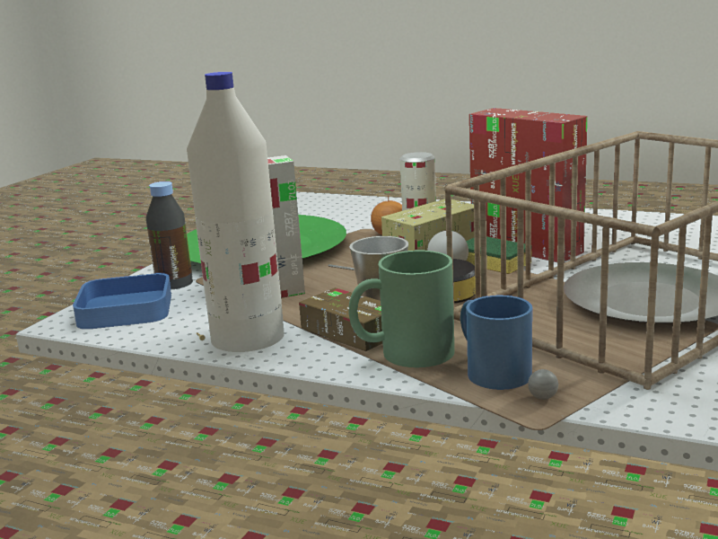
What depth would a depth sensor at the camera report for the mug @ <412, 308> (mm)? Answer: 919
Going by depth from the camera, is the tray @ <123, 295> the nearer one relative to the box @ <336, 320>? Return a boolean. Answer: False
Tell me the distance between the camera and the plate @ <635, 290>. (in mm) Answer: 1103
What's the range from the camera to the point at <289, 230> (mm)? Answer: 1140
